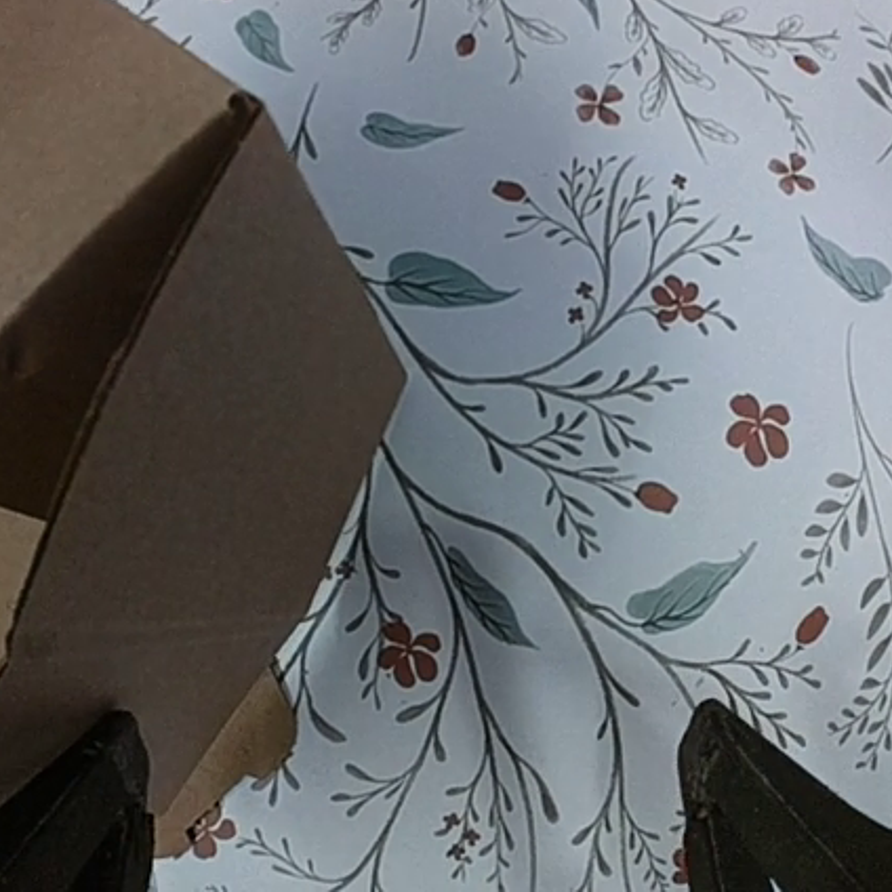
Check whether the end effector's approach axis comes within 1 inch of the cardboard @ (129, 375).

no

